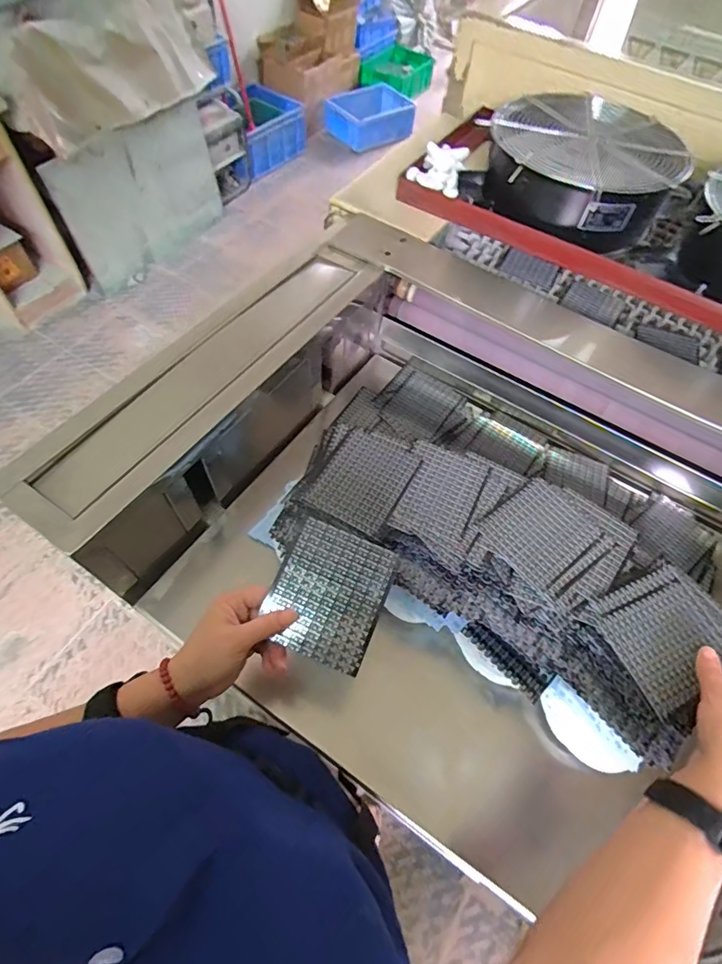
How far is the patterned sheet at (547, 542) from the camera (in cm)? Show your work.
Endpoints: (507, 500), (601, 593)
True size ≈ 15.3 cm
Size in the image = √((601 - 507)² + (593 - 500)²) = 132 px
Focal length ≈ 460 px
Distance from the camera = focal length × true size / size in the image = 460 × 15.3 / 132 = 53.3 cm
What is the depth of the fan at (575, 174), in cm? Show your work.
Endpoints: (485, 174), (691, 173)
True size ≈ 35.3 cm
Size in the image = √((691 - 485)² + (174 - 173)²) = 206 px
Distance from the camera = focal length × true size / size in the image = 460 × 35.3 / 206 = 78.8 cm
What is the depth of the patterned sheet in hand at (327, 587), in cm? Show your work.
Endpoints: (355, 534), (302, 656)
True size ≈ 12.5 cm
Size in the image = √((355 - 302)² + (656 - 534)²) = 133 px
Distance from the camera = focal length × true size / size in the image = 460 × 12.5 / 133 = 43.2 cm
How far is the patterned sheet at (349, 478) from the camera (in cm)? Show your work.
Endpoints: (378, 433), (331, 521)
True size ≈ 12.3 cm
Size in the image = √((378 - 331)² + (521 - 433)²) = 100 px
Distance from the camera = focal length × true size / size in the image = 460 × 12.3 / 100 = 56.6 cm
